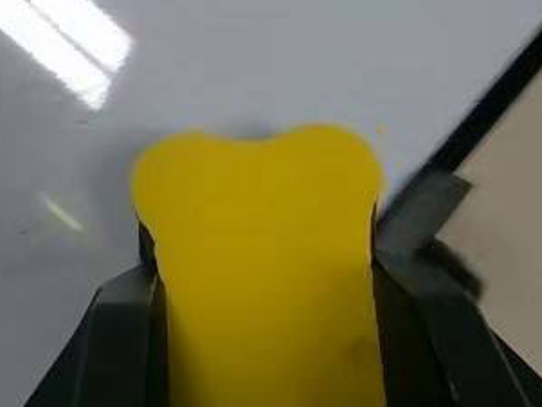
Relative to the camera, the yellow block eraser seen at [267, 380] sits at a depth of eight centimetres.
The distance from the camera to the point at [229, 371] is nine centimetres.
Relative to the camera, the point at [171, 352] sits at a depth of nine centimetres.
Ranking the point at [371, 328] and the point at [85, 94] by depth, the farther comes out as the point at [85, 94].
